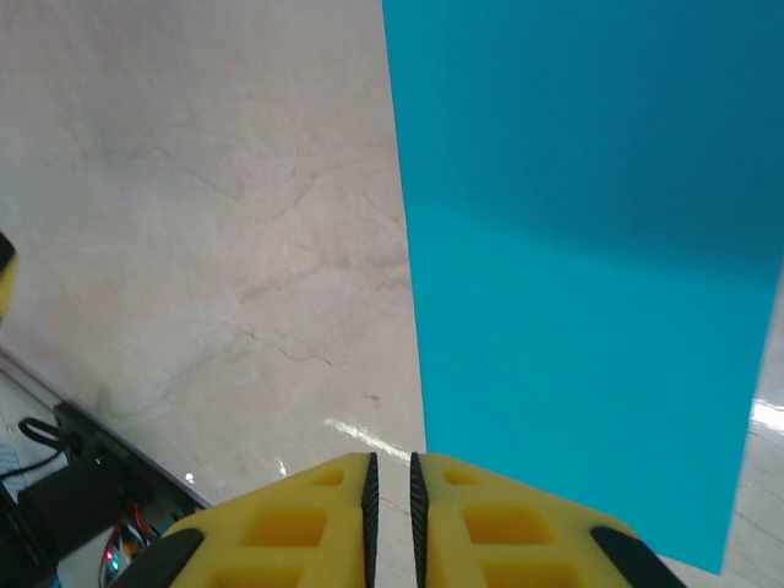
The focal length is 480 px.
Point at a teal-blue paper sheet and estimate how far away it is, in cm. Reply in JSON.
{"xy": [592, 146], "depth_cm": 12.5}
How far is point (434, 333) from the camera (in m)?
0.174
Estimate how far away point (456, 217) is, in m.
0.155
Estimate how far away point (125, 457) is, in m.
0.384
